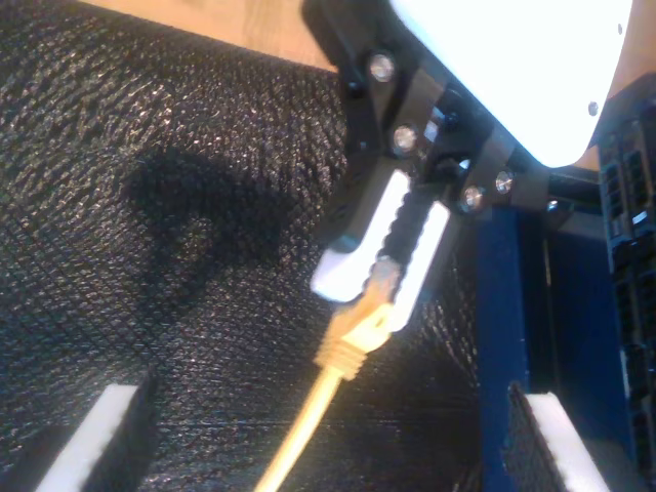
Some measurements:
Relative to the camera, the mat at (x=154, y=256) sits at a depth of 50.5 cm.
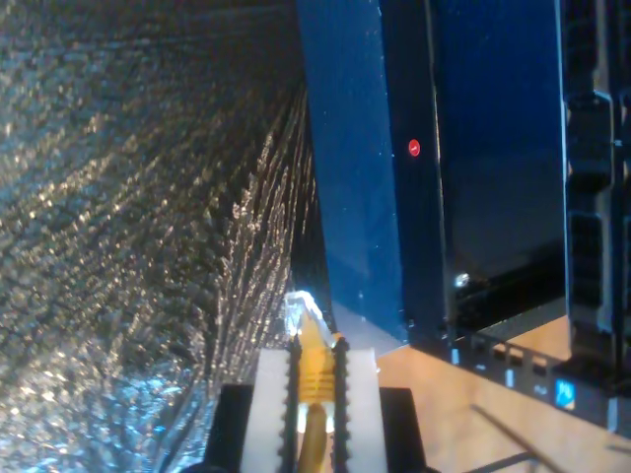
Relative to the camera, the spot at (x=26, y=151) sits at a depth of 24.7 cm.
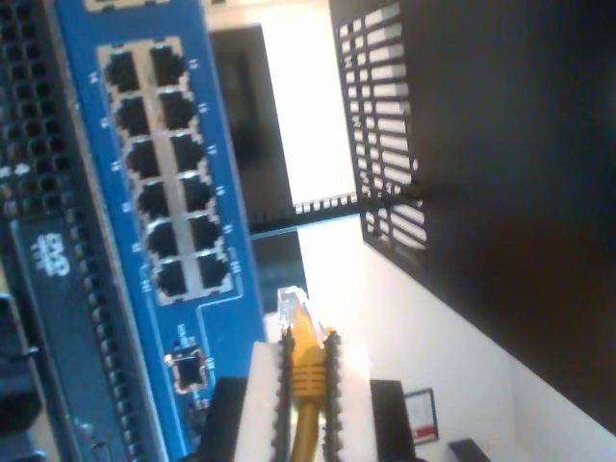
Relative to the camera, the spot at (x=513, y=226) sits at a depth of 33.8 cm.
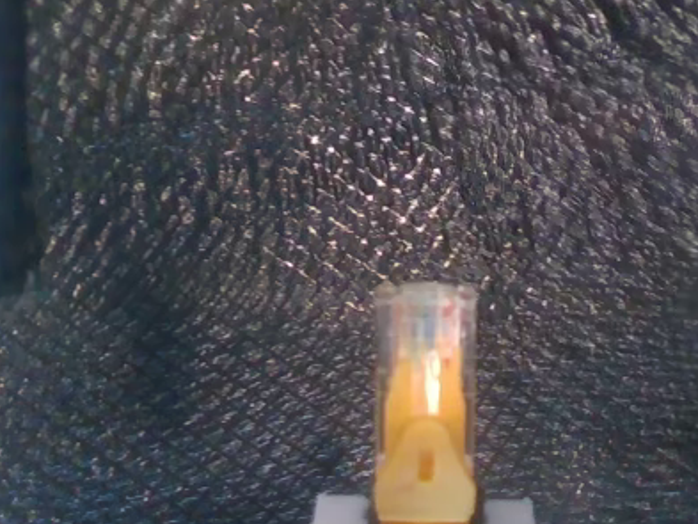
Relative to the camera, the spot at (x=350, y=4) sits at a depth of 50.7 cm.
